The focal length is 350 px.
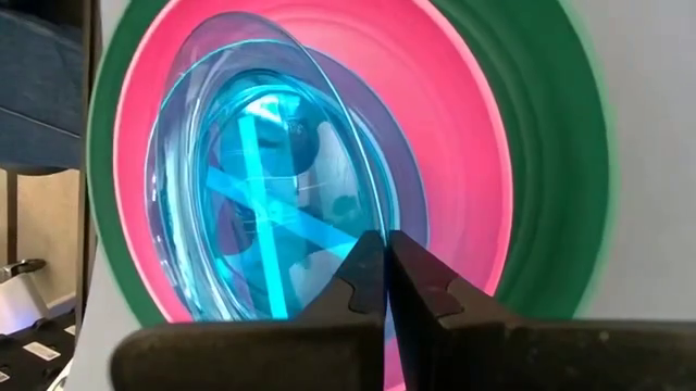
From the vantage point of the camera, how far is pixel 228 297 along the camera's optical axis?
0.164 meters

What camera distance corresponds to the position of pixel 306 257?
0.495ft

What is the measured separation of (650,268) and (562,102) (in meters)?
0.080

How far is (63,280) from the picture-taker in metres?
1.493

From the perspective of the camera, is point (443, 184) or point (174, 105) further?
point (174, 105)

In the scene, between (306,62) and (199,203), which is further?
(199,203)

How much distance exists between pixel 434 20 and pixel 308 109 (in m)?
0.059

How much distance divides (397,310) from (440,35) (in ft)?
0.331

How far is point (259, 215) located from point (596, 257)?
13.3 cm

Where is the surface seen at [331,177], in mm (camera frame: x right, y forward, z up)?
(-6, 147, 8)

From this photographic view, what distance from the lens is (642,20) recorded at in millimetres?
141

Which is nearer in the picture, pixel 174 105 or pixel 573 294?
pixel 573 294

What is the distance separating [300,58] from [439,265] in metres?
0.104

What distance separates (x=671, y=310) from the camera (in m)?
0.144

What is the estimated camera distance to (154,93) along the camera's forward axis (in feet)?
0.591

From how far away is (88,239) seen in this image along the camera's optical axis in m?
0.270

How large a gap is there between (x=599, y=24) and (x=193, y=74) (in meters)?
0.175

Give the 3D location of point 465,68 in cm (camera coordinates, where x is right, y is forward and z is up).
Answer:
(4.4, 13.0, 4.7)

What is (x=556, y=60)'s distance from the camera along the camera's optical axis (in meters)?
0.133

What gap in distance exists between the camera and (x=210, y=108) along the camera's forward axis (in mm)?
160

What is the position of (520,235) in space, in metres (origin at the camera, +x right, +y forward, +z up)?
(0.069, 0.141, -0.016)
